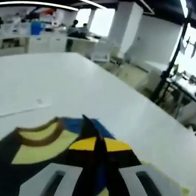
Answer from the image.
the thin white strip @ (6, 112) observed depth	0.248 meters.
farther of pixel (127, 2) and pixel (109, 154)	Pixel (127, 2).
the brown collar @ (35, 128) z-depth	0.243 meters.
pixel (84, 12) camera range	4.829 meters.
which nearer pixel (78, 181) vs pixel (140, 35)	Pixel (78, 181).
